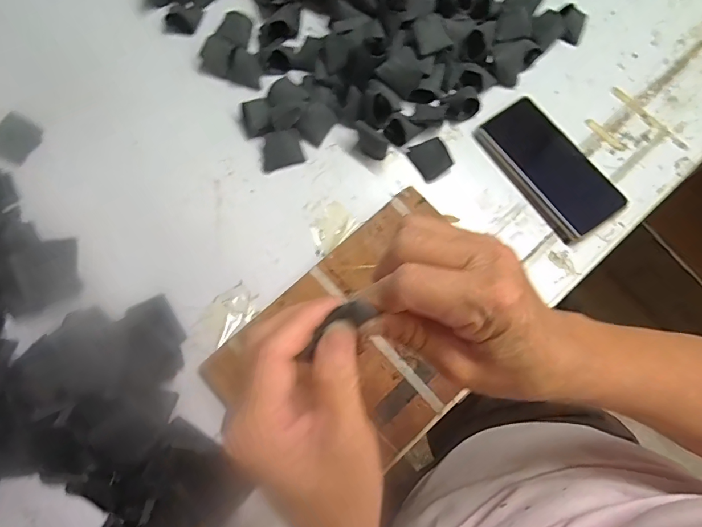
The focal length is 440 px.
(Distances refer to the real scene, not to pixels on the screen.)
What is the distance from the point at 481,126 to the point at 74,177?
17.27 inches

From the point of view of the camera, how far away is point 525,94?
19.53 inches

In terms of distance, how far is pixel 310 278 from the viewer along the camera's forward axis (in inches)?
16.93

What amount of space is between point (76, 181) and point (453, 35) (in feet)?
1.44

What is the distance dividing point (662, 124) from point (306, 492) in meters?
0.55

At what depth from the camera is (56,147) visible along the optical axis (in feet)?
1.59

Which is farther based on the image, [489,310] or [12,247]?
[12,247]

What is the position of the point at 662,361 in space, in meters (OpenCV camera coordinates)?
(0.168, 0.053, 0.239)

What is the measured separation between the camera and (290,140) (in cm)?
47.5

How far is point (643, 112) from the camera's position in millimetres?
503

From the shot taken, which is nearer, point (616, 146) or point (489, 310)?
point (489, 310)

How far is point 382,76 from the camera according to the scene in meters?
0.47

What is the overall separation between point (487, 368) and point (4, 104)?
590 millimetres

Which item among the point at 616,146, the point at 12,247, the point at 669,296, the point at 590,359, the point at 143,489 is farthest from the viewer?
the point at 669,296

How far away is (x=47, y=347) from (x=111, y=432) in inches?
4.23

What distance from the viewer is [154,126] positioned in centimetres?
49.4

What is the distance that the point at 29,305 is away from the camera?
42.1 cm

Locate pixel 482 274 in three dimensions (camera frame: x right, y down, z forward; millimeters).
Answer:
(55, 4, 185)

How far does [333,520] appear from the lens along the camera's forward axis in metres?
0.18

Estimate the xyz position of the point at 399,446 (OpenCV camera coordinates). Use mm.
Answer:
(43, 162, 393)

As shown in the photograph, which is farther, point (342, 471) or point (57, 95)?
point (57, 95)

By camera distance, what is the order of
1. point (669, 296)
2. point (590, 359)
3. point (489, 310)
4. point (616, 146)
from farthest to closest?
point (669, 296) > point (616, 146) > point (590, 359) > point (489, 310)

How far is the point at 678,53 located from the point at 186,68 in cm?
57.8
